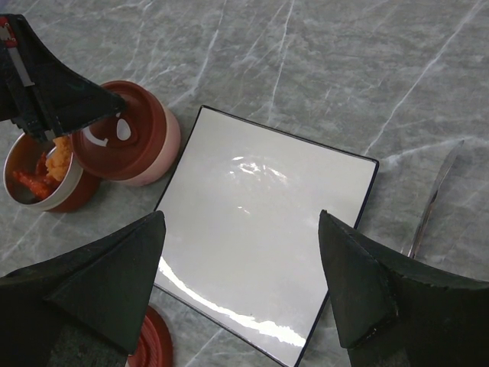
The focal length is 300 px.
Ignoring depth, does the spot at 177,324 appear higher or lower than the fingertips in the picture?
In the picture, the spot at 177,324 appears lower than the fingertips.

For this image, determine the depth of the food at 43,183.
37.3 centimetres from the camera.

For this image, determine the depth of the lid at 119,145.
33.3 centimetres from the camera.

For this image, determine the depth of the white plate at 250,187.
33.5 centimetres from the camera.

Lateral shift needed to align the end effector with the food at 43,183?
Close to 25.6 centimetres to the left.

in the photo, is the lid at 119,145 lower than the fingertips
No.

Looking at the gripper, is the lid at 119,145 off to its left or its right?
Left, judging by the image.

